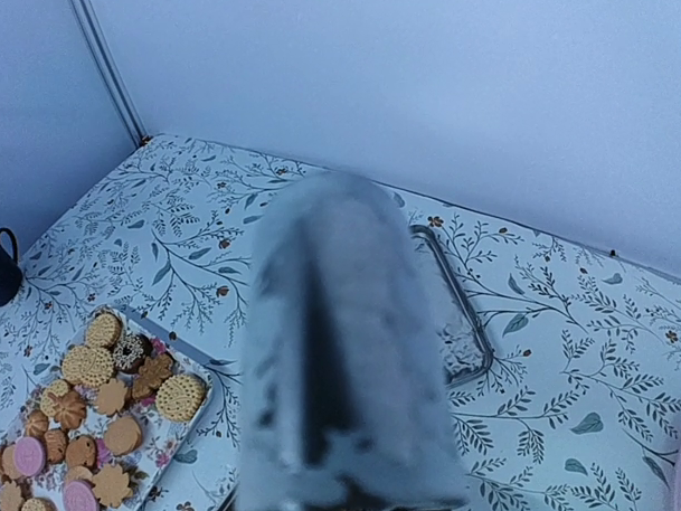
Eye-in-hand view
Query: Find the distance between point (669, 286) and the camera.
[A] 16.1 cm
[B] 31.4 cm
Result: [B] 31.4 cm
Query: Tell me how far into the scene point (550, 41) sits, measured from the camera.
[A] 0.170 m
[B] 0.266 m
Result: [B] 0.266 m
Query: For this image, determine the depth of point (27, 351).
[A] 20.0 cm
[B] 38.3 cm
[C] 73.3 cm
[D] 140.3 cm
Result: [B] 38.3 cm
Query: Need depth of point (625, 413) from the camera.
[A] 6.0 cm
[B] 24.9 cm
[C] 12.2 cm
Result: [B] 24.9 cm
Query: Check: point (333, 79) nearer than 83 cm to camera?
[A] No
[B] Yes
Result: [B] Yes
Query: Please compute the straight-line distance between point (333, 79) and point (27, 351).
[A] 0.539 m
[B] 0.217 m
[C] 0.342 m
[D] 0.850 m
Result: [A] 0.539 m
